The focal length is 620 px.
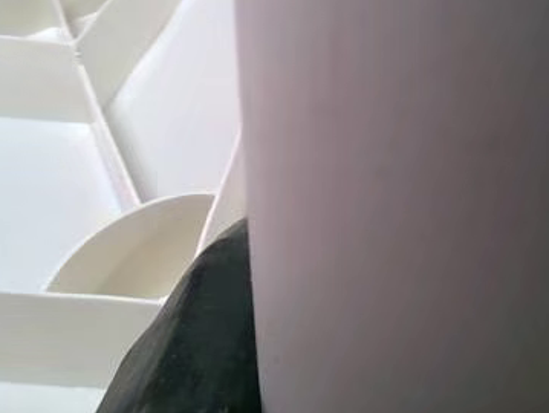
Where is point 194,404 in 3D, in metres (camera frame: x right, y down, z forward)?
(-0.007, 0.017, 0.057)

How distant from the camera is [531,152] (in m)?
0.05

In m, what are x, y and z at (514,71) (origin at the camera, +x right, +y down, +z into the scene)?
(0.019, -0.011, 0.046)

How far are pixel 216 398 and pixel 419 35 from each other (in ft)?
0.12

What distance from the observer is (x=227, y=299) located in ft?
0.22

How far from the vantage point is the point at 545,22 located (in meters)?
0.04

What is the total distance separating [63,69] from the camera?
0.745 ft

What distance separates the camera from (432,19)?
0.05 meters

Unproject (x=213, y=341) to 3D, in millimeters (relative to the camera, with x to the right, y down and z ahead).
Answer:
(-6, 13, 62)

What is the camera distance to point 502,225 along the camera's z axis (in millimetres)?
53

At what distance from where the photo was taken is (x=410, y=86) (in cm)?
5.0

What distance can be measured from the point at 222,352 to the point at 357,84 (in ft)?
0.09

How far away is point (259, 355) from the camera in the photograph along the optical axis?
0.198 feet

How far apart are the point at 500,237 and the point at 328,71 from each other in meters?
0.02

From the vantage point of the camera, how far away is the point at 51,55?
0.739ft
